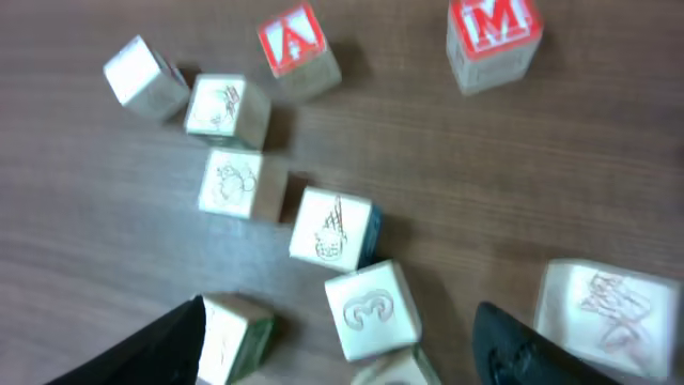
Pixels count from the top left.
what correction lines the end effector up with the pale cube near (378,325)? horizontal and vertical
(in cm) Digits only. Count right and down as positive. [1.6, 3.3]
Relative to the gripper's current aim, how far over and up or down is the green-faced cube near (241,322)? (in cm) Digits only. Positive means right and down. [-4.2, 4.0]
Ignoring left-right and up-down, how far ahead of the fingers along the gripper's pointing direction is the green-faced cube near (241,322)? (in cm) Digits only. 3.9
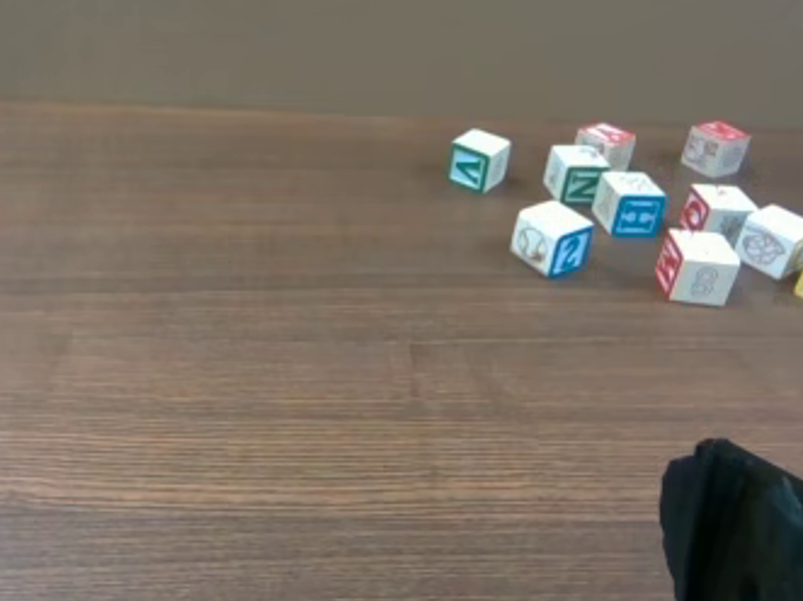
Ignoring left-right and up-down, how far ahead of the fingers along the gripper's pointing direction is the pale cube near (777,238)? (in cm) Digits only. 32.4
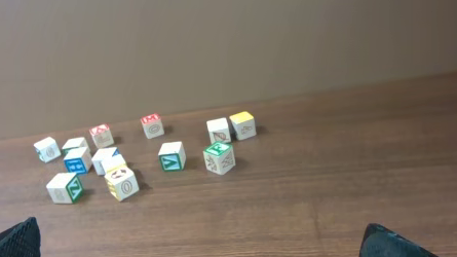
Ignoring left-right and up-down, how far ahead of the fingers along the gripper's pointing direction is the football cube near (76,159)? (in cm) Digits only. 35.7
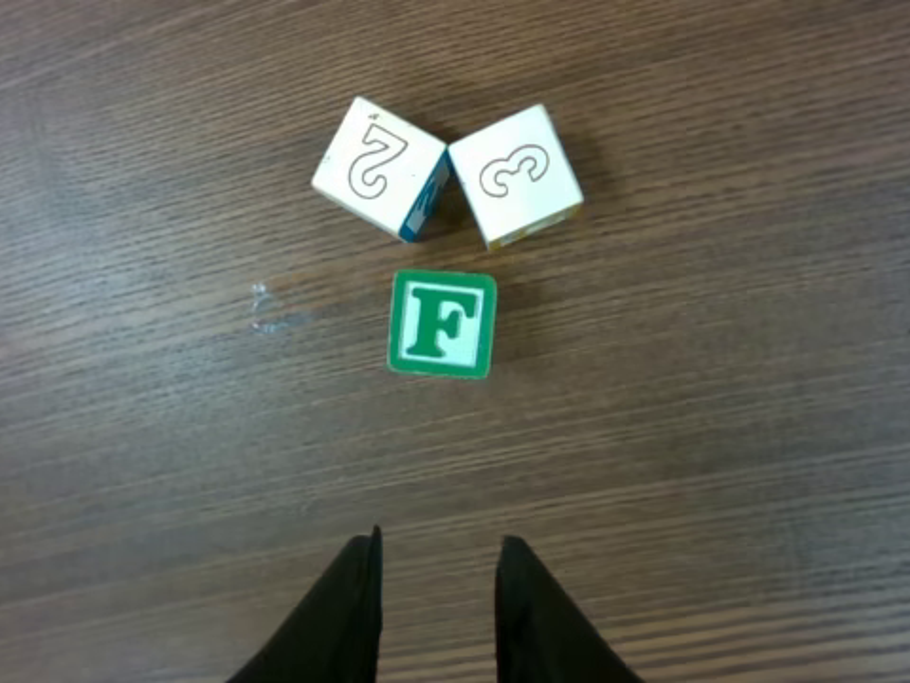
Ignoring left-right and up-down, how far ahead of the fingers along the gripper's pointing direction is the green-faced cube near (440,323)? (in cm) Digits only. 9.1
